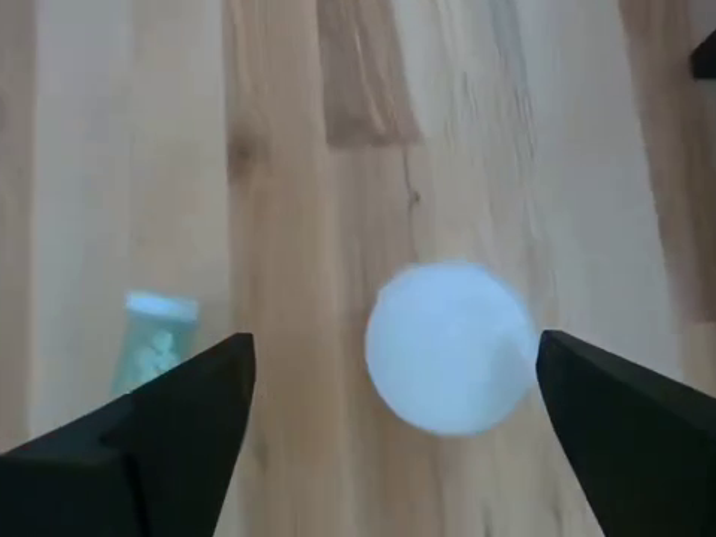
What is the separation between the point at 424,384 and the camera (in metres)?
0.12

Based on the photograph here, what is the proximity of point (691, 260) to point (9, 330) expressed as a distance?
0.927ft

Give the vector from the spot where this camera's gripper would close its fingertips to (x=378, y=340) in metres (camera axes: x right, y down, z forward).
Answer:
(-0.004, 0.000, 0.018)

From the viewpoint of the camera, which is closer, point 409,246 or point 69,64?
point 409,246

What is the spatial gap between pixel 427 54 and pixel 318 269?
0.11 m

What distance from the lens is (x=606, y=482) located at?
0.270 feet

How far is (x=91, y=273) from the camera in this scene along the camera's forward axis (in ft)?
0.67

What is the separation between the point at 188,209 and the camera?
0.676ft

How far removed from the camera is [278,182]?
206 mm

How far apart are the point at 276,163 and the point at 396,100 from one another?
5.8cm

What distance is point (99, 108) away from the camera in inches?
8.49

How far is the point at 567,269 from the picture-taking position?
194 mm

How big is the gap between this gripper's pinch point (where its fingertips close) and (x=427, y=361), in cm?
1.8

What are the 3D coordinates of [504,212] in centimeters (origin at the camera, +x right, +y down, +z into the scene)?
(6.0, -2.3, 19.9)

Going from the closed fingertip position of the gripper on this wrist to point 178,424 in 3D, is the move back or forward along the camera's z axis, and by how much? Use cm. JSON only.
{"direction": "back", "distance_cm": 4.0}

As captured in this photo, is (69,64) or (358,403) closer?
(358,403)

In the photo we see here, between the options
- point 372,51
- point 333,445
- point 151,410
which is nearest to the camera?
point 151,410

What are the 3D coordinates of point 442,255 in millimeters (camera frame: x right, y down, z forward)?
(34, -5, 198)

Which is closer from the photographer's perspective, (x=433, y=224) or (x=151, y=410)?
(x=151, y=410)

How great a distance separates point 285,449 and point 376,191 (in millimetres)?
110

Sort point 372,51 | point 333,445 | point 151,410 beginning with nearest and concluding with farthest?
point 151,410, point 333,445, point 372,51

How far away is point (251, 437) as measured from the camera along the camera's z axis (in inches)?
7.50

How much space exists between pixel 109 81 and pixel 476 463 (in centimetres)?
22.7

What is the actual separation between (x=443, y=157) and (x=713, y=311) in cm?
12.2

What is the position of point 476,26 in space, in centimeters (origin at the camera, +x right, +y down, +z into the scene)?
(5.2, -10.7, 21.2)

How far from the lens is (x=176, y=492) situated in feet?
0.23

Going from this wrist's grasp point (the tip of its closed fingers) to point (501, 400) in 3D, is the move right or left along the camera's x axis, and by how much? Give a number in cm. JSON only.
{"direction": "right", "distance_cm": 2.7}
